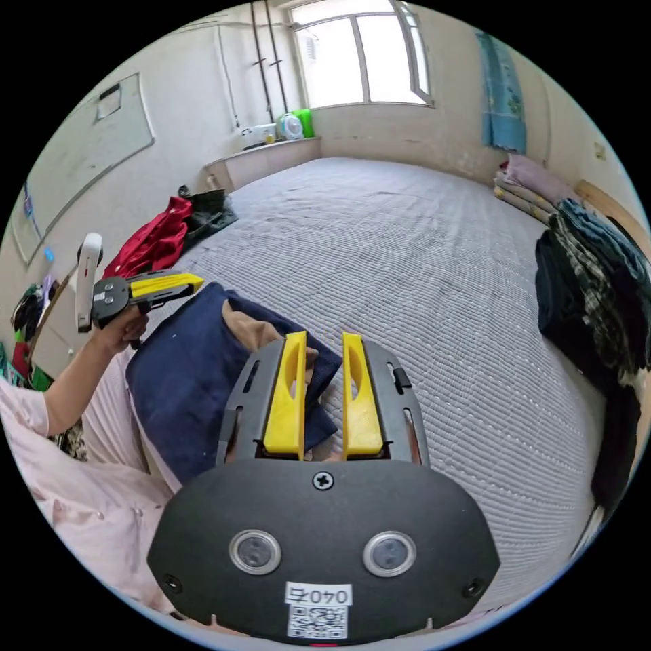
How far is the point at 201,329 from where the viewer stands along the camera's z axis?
236mm

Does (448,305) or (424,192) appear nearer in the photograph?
(448,305)

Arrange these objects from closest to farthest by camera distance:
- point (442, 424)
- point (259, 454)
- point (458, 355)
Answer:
1. point (259, 454)
2. point (442, 424)
3. point (458, 355)

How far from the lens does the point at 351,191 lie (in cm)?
65.4

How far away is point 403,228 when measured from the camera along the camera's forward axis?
0.435 meters

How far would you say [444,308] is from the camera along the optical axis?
27.7 centimetres

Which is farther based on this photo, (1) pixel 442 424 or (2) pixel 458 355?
(2) pixel 458 355

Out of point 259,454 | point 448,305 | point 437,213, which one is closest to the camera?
point 259,454

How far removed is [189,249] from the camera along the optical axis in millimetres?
512

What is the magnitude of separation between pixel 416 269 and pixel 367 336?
0.637ft

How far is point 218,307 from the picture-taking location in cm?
25.3

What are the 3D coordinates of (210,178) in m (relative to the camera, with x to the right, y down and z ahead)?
(-0.891, -1.204, 1.022)

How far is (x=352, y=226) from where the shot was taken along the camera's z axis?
1.488 ft

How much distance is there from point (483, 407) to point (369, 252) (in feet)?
1.135

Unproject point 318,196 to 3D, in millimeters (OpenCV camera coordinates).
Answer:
(-26, -543, 645)

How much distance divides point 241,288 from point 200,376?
0.653 feet

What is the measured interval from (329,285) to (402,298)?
0.414ft

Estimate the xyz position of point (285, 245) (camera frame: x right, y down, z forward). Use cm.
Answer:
(-9.4, -21.2, 42.7)

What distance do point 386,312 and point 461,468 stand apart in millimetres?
235

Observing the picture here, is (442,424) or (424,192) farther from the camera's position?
(424,192)

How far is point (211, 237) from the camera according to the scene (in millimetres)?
542

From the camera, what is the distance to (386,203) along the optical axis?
55.2 cm

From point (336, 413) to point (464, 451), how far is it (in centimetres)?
15.8
